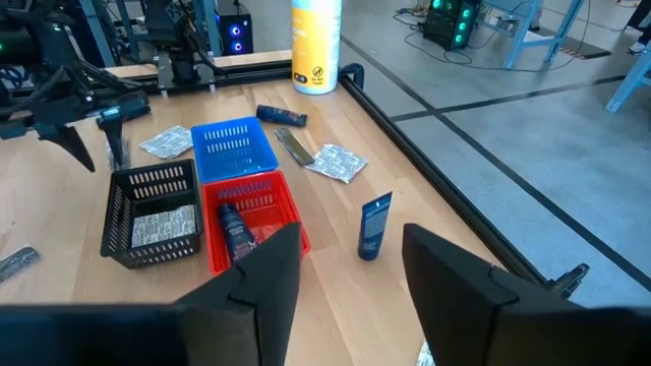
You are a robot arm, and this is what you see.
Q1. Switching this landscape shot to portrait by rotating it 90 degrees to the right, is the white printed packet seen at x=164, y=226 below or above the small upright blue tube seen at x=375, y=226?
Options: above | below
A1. above

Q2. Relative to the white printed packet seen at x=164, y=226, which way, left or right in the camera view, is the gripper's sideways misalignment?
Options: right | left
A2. right

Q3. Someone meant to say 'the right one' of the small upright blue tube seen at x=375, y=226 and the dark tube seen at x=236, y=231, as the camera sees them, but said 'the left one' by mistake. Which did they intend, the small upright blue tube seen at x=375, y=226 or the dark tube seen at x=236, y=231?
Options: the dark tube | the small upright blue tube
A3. the small upright blue tube

